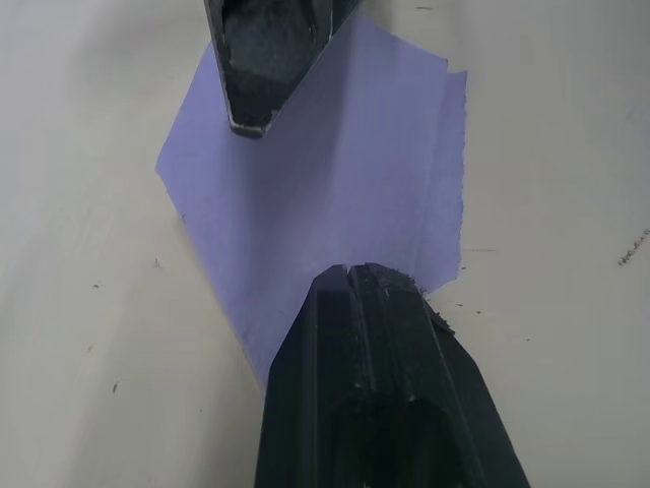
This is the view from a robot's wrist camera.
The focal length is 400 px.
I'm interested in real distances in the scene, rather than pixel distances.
**The spot at pixel <99, 265> and the spot at pixel <446, 116>: distance?**
About 11.1 centimeters

**Give me the depth of the spot at pixel <42, 376>.**
About 10.4 centimeters

**I'm wondering how far the spot at pixel <271, 291> is from the spot at pixel <42, 376>.**
About 6.6 centimeters

**How much distance separates the camera from the spot at pixel <271, 291>?**
About 9.7 centimeters

**What's the as-the-crow-flies distance from the spot at pixel <138, 390> to the spot at pixel <458, 137>?**
About 10.9 centimeters

**Please verify whether the lens is less than 30 centimeters from the spot at pixel <99, 265>. Return a boolean.**
True

**What's the camera depth reading for the spot at pixel <446, 116>?**
About 11.9 centimeters

